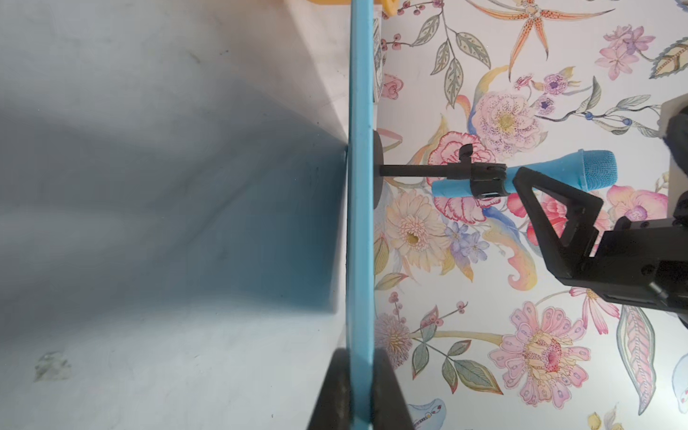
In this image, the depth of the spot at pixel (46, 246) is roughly 9.3 centimetres.
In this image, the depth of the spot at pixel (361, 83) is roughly 7.7 centimetres.
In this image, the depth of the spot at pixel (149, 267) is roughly 12.5 centimetres.
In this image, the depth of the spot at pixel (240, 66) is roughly 16.5 centimetres.
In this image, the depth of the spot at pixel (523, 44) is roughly 54.2 centimetres.
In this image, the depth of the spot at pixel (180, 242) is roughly 13.7 centimetres.
